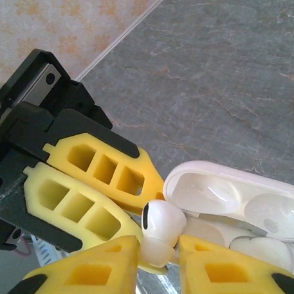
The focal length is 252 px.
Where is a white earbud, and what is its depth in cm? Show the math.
Position in the image: (158, 223)
Edges: (146, 260), (170, 203)
Span in pixels = sqrt((170 - 146)^2 + (260 - 203)^2) = 62 px
Actual span: about 2.3 cm
Distance = focal length * actual span / span in pixels = 252 * 2.3 / 62 = 9.3 cm
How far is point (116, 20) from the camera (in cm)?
66.6
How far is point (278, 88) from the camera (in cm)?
40.1
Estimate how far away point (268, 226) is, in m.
0.096
